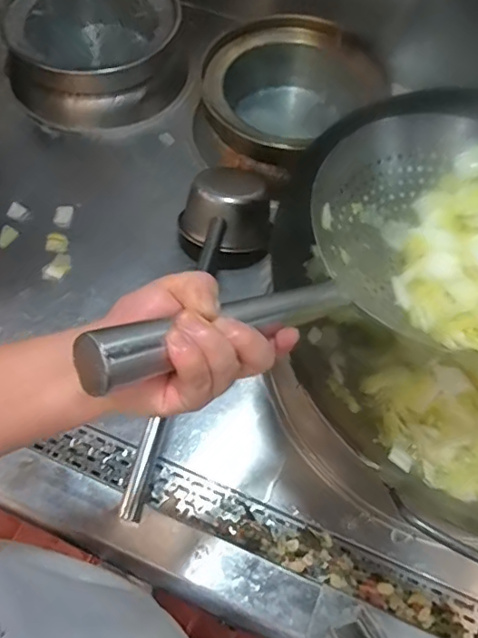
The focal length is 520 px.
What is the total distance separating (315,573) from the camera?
0.664 m

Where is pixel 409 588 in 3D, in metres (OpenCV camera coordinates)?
(0.213, 0.338, 0.661)

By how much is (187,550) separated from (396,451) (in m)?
0.276

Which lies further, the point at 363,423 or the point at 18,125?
the point at 18,125

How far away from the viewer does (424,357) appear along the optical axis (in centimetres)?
60.1

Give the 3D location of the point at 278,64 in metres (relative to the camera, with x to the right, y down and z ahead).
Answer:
(0.073, -0.476, 0.977)

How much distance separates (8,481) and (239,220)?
490mm

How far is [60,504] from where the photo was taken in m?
0.634

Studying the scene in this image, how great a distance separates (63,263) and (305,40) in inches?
23.13

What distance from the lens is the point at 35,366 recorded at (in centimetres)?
33.9

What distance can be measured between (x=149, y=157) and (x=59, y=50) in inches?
9.47

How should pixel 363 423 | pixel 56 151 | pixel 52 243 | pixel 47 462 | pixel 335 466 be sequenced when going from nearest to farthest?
pixel 363 423 → pixel 47 462 → pixel 335 466 → pixel 52 243 → pixel 56 151

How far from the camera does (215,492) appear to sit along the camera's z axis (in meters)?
0.700

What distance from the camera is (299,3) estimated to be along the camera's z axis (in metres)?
1.197

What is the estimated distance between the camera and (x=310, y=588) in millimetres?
604

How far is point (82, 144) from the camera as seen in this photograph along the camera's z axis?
986 millimetres

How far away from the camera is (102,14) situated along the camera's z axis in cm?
97.7

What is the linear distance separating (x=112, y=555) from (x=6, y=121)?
80.8cm

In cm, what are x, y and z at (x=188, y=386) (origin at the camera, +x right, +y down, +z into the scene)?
(-3.0, 3.9, 30.7)

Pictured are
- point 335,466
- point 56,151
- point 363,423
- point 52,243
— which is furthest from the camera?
point 56,151

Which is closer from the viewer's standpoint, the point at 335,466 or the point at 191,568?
the point at 191,568

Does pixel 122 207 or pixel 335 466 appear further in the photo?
pixel 122 207

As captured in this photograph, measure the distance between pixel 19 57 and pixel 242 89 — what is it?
40.6 centimetres
